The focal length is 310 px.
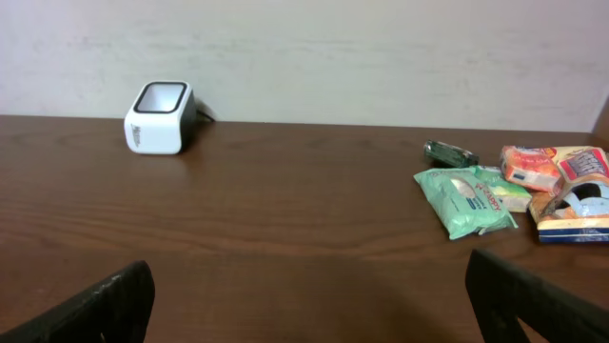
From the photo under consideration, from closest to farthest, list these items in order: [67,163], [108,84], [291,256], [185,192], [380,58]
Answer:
[291,256], [185,192], [67,163], [380,58], [108,84]

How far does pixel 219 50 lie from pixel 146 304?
0.541 m

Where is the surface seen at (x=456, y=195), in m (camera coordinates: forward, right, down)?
(0.365, 0.184, 0.030)

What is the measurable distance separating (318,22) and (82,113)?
1.671 ft

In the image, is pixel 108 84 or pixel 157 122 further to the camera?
pixel 108 84

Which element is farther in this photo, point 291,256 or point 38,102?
point 38,102

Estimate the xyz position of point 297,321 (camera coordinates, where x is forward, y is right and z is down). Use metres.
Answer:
(0.260, -0.004, 0.128)

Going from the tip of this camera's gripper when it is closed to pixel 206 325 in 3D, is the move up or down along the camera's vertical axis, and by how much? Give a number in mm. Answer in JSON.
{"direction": "down", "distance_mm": 94}

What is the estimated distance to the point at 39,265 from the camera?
0.306 m

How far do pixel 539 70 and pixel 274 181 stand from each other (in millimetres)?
518

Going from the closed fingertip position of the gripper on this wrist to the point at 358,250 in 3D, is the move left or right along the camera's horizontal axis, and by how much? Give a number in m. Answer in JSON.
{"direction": "right", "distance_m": 0.061}

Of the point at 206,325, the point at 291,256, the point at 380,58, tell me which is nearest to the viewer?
the point at 206,325

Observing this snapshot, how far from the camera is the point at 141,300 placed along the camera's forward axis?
0.289ft

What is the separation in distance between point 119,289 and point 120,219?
13.20 inches

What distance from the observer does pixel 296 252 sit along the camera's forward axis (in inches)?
12.87

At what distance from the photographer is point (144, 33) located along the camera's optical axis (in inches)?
21.51

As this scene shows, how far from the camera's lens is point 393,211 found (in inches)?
15.26

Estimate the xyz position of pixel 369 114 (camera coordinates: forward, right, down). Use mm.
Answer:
(607, 133, -108)

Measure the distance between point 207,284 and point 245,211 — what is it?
0.110m

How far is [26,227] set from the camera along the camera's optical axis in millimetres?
352

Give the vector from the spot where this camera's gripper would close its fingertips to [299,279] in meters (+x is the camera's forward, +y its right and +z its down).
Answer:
(0.202, -0.002, 0.070)

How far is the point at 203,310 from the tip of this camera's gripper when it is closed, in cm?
21.2

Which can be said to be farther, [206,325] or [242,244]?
[242,244]

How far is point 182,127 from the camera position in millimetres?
494

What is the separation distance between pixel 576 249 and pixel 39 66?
886 mm

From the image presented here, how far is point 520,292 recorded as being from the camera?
0.231 ft

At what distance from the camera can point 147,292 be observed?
0.092 meters
